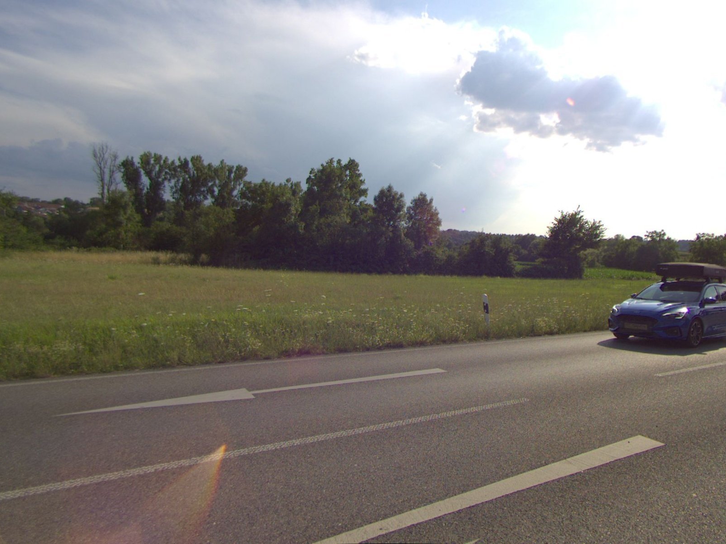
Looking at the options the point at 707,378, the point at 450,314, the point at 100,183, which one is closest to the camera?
the point at 707,378

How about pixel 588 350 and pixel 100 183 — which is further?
pixel 100 183

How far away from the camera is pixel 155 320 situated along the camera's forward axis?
8.64m

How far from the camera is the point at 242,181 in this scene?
7360cm

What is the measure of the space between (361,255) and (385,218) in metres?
6.01

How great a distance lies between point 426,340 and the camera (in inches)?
380

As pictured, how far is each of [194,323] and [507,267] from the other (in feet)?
164

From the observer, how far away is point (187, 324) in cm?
887

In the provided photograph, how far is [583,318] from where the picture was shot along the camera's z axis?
1286 cm

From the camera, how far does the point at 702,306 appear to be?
390 inches

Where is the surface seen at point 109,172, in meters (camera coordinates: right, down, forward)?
(-39.05, -14.85, 72.26)

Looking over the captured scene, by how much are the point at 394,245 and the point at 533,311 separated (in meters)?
36.7

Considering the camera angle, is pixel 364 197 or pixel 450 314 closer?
pixel 450 314

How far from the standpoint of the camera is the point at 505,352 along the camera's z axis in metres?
8.15

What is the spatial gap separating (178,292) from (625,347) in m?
11.3

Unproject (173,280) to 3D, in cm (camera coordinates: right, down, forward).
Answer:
(-621, 27, 1517)

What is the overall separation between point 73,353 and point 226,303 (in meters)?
4.07

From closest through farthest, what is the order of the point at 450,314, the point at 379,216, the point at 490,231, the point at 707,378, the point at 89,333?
the point at 707,378
the point at 89,333
the point at 450,314
the point at 379,216
the point at 490,231

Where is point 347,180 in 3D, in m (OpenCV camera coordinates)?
(-2.05, -11.92, 60.89)

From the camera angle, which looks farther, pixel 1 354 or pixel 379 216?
pixel 379 216

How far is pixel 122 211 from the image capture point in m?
55.4

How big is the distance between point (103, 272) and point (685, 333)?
17.3 m

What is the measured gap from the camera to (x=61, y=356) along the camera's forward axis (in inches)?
278
